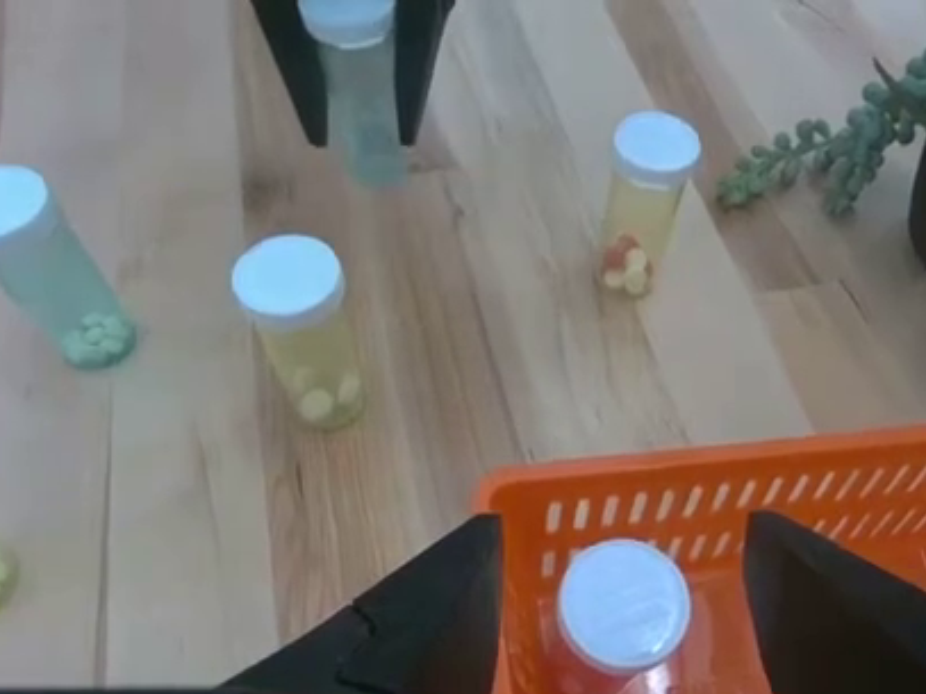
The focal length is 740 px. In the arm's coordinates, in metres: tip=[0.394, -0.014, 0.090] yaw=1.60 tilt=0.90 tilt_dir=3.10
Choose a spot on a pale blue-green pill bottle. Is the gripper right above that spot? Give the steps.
Pale blue-green pill bottle: pixel (362, 101)
Where the gripper would land: (589, 615)
Error right in the image ≈ -0.064 m
Error up in the image ≈ 0.149 m
Image right, in the arm's axes = (cos(yaw), sin(yaw)) = (cos(1.60), sin(1.60)) = (-0.029, 1.000)
Image up, in the arm's axes = (-sin(yaw), cos(yaw)) = (-1.000, -0.029)
Move = error right × image right + error up × image up = -0.064 × (-0.029, 1.000) + 0.149 × (-1.000, -0.029) = (-0.147, -0.068) m
New position = tip + move = (0.394, -0.014) + (-0.147, -0.068) = (0.247, -0.082) m
Distance to move = √((-0.147)² + (-0.068)²) = 0.162 m
Lined up (within 0.02 m)? 0.162 ≥ 0.02, so no
